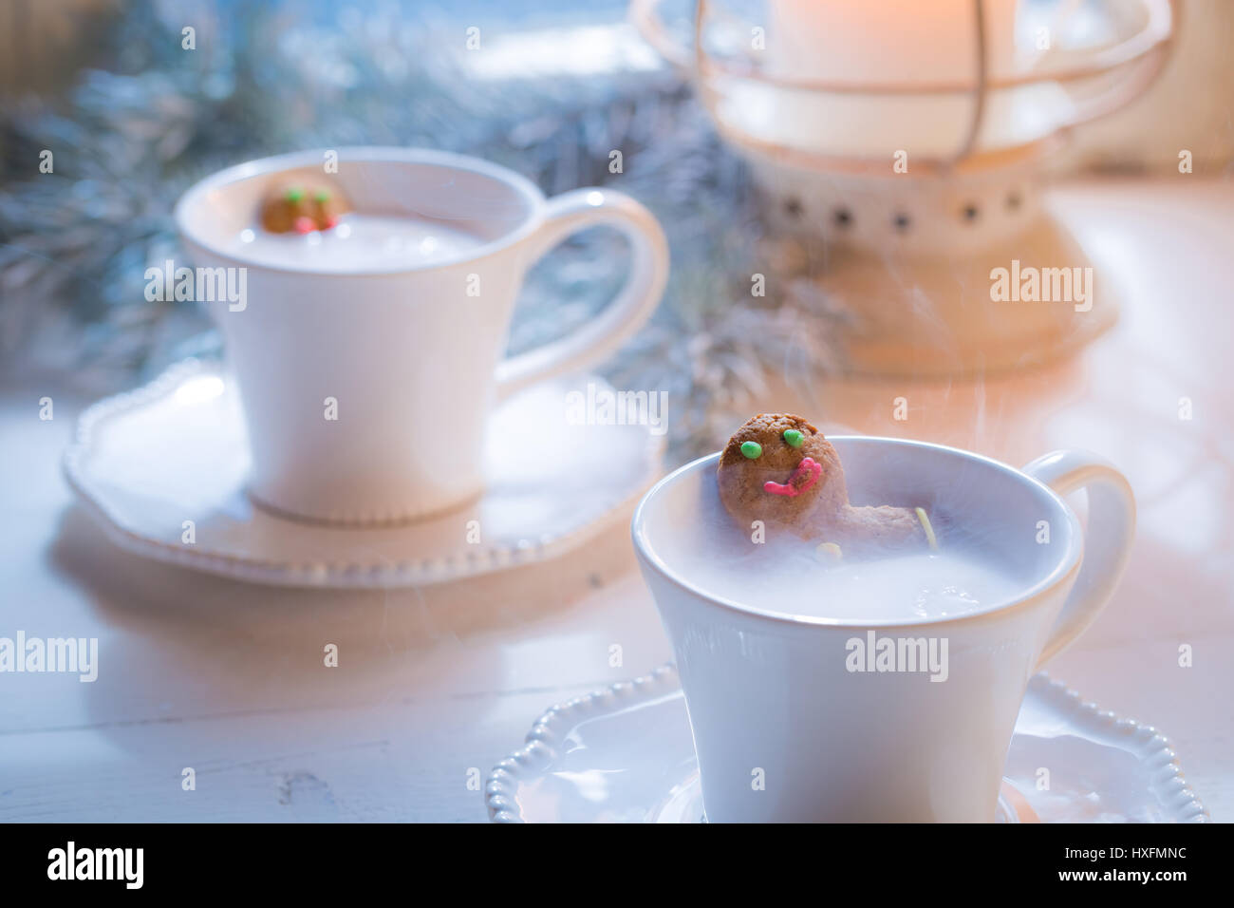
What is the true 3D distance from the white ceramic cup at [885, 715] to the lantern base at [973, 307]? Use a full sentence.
Measured point to point, the white ceramic cup at [885, 715] and the lantern base at [973, 307] are 28.2 cm apart.
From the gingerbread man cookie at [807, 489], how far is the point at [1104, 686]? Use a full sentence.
Between the gingerbread man cookie at [807, 489] and the point at [1104, 686], the distance is 12.7 cm.
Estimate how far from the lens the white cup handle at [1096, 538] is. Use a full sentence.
The range from the camera to the white cup handle at [1096, 538] is 48.7 cm.
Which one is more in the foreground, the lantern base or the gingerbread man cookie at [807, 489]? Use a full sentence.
Of the lantern base and the gingerbread man cookie at [807, 489], nearest the camera position is the gingerbread man cookie.
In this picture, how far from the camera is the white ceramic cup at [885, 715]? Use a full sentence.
The white ceramic cup at [885, 715] lies at roughly 43.6 cm from the camera.
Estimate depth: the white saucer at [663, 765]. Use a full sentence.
The range from the camera to the white saucer at [663, 765] is 49.7 cm.
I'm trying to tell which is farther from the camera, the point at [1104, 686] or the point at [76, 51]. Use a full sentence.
Between the point at [1104, 686] and the point at [76, 51], the more distant from the lens is the point at [76, 51].
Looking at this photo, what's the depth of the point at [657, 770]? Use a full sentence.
As far as I can tell, the point at [657, 770] is 49.5 cm from the camera.
